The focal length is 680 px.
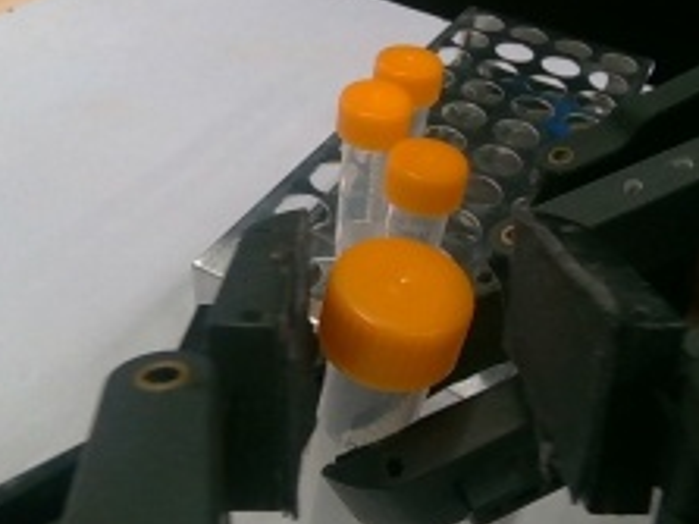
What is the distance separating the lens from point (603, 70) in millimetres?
328

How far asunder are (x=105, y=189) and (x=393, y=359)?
0.284 meters

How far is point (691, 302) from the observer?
0.546 ft

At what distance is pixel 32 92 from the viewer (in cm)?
40.0

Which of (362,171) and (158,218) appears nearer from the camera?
(362,171)

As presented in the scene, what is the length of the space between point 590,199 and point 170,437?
0.108m

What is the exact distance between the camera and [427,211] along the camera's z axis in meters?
0.173

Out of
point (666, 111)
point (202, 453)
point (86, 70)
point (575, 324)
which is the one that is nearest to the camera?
point (202, 453)

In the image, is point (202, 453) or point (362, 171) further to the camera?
point (362, 171)

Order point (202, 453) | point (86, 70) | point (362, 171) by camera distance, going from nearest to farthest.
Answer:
point (202, 453)
point (362, 171)
point (86, 70)

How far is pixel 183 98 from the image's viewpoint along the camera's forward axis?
411 millimetres

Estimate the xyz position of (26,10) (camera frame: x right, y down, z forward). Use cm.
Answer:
(-22.5, -17.5, 46.8)

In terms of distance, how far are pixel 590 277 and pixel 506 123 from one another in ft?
0.703

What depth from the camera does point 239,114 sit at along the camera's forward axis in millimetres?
405

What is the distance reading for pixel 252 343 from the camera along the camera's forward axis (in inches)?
3.06

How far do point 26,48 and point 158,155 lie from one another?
0.145 metres

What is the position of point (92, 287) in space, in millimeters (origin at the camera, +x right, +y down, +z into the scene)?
(-113, 11, 299)

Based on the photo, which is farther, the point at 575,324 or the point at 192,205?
the point at 192,205

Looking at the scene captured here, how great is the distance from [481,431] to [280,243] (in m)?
0.048

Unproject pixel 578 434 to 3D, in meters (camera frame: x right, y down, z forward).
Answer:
(0.028, 0.021, 0.084)

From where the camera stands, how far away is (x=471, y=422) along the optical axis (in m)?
0.117

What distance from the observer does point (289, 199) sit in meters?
0.241
